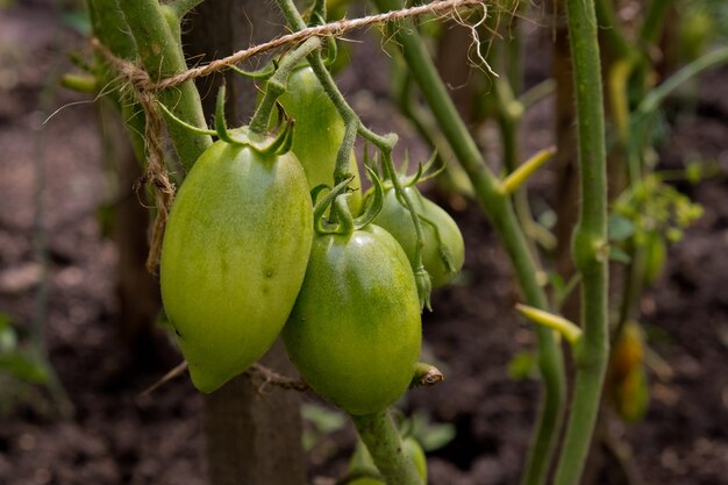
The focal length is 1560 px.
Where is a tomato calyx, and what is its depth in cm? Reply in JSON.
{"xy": [251, 136], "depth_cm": 51.4}
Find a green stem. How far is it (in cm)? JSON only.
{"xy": [279, 85], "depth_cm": 50.5}
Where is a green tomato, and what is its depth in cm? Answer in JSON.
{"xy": [235, 257], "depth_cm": 50.5}
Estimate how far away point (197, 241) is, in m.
0.507
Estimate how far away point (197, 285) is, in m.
0.510
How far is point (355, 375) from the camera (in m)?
0.536
